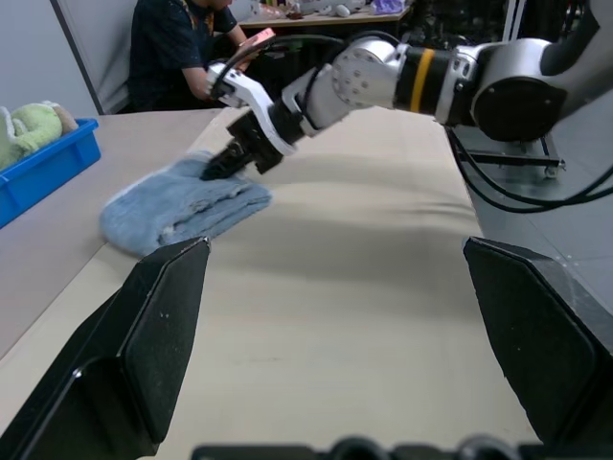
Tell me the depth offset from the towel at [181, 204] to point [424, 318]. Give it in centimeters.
-11.5 cm

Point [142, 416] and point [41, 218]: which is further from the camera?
point [41, 218]

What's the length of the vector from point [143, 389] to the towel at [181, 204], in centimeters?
34.8 cm

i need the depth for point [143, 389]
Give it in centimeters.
6.3 cm

